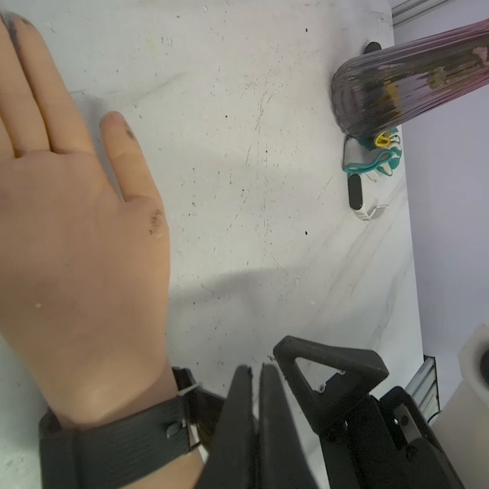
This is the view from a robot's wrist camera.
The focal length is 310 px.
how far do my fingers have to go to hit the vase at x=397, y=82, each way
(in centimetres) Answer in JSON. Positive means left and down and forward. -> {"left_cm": -17.3, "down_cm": -4.2, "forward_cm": 34.9}
